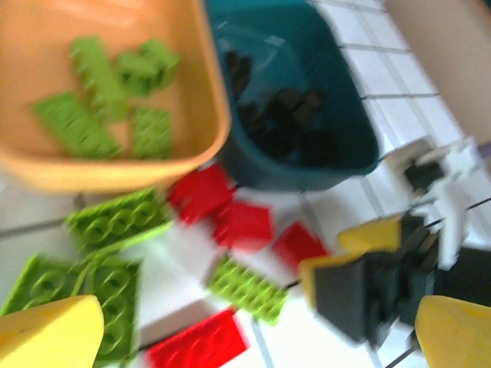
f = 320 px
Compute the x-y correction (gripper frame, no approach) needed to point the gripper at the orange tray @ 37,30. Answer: left: 191 mm and up: 79 mm
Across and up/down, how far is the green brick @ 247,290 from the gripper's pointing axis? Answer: left: 7 mm and down: 104 mm
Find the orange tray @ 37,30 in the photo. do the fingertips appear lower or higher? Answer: lower
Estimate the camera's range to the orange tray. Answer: 275 mm
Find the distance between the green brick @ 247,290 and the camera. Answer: 248 mm
